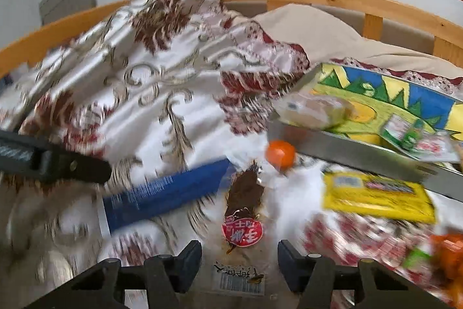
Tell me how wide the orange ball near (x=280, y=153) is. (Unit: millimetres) Maybe 33 mm.
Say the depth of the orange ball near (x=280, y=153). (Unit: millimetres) It's roughly 248 mm from the lens.
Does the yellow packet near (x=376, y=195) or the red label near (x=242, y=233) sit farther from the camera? Probably the yellow packet.
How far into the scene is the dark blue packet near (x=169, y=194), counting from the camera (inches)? Approximately 8.3 in.
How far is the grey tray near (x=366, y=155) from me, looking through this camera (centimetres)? That's 22.0 cm.
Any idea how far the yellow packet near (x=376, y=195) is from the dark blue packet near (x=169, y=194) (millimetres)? Approximately 183 mm.
